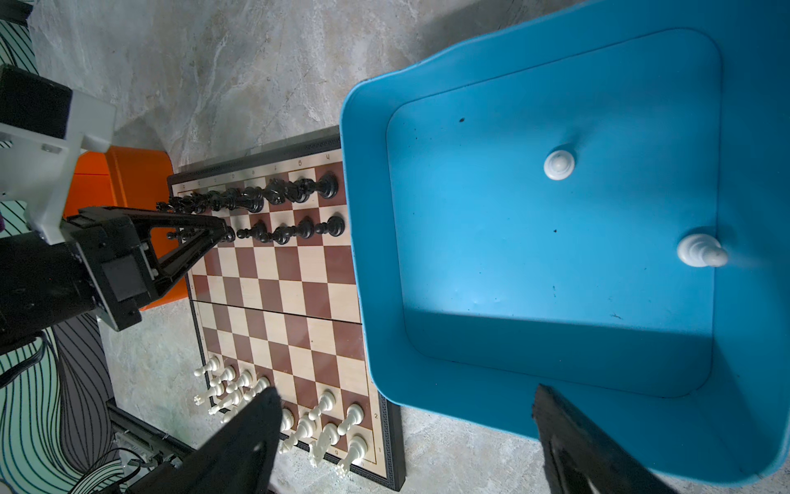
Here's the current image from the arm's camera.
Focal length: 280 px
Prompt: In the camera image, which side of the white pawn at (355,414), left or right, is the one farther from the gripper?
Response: Left

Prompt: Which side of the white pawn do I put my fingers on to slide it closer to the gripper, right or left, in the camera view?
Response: Left

